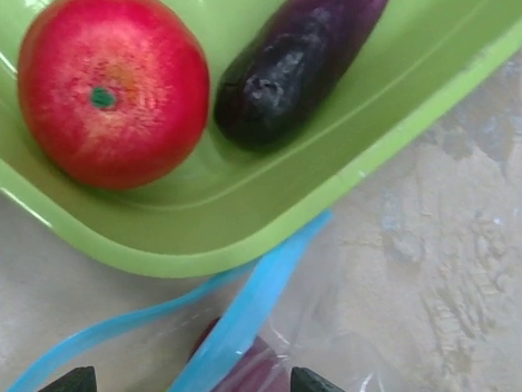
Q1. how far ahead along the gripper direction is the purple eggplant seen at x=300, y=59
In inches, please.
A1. About 4.8 in along the axis.

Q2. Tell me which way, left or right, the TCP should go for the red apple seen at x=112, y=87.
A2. Hmm, left.

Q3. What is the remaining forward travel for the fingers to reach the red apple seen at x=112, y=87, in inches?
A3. 3.0 in more.

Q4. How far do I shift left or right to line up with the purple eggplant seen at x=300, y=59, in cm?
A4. Just about 4.6 cm right.

